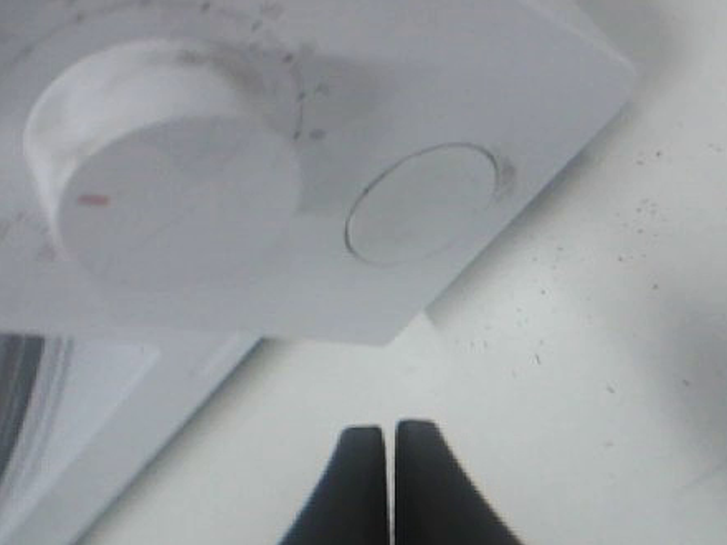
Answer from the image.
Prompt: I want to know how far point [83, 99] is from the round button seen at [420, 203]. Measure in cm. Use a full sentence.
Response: The round button seen at [420, 203] lies at a distance from point [83, 99] of about 7.2 centimetres.

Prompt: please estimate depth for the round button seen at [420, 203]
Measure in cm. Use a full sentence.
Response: The distance between the lens and the round button seen at [420, 203] is 15.7 centimetres.

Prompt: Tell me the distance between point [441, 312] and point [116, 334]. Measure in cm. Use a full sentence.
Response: The vector from point [441, 312] to point [116, 334] has a length of 8.9 centimetres.

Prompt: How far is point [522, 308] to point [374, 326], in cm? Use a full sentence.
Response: The actual distance between point [522, 308] and point [374, 326] is close to 3.8 centimetres.

